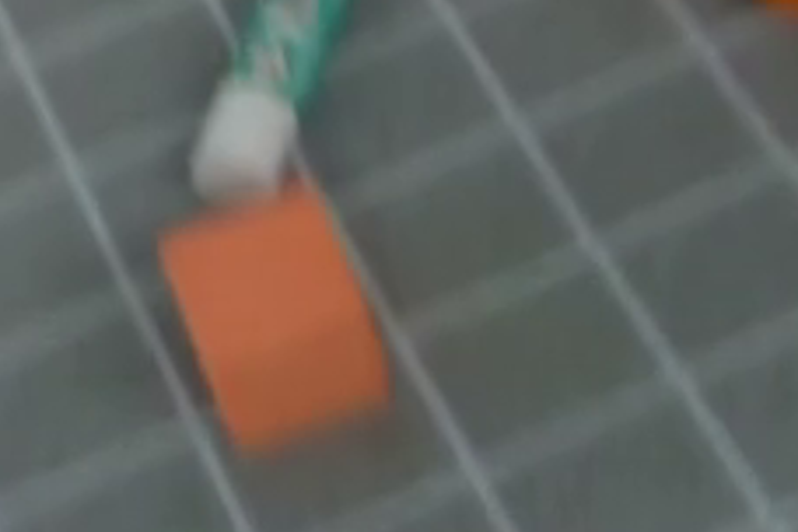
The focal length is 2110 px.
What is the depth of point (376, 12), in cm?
52.7
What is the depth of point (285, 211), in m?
0.451
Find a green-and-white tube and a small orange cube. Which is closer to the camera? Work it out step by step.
Green-and-white tube: at (302, 5), depth ≈ 50.9 cm
Small orange cube: at (278, 320), depth ≈ 43.7 cm
Comparison: 43.7 < 50.9
Closer: small orange cube
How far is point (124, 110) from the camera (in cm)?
51.8
